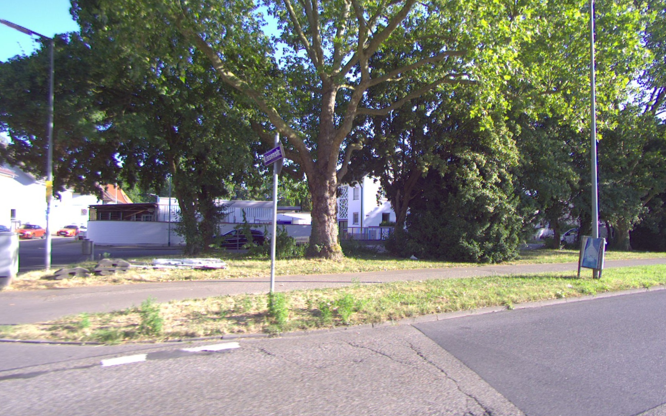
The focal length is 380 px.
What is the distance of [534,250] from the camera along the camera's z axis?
23.2 m

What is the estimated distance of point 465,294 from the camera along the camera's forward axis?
7.80 metres

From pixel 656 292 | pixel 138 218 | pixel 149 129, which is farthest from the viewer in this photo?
pixel 138 218

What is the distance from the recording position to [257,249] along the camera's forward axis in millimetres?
16768

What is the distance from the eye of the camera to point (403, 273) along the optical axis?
12.0m

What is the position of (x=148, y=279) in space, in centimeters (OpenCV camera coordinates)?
(-499, 185, 1035)

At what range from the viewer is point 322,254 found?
15240 millimetres

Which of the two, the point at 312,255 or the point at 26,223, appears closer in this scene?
the point at 312,255

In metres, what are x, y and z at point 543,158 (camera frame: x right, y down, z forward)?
(11.65, -2.65, 20.87)

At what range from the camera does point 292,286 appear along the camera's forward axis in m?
9.08

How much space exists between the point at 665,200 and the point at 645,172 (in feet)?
18.6

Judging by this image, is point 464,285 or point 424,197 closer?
point 464,285

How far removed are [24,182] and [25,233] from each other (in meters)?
12.4

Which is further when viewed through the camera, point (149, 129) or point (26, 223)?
point (26, 223)

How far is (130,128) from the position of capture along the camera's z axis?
13.3 meters

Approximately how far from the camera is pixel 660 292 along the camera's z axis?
944 cm

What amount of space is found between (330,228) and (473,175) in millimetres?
7081

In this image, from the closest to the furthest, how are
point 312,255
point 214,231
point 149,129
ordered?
point 149,129 → point 312,255 → point 214,231

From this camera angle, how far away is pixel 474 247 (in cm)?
1662

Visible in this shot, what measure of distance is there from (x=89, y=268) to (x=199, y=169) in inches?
268

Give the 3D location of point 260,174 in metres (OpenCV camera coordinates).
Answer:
(-3.63, -1.65, 19.34)

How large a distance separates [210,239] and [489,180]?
44.5ft

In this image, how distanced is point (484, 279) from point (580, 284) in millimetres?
2315
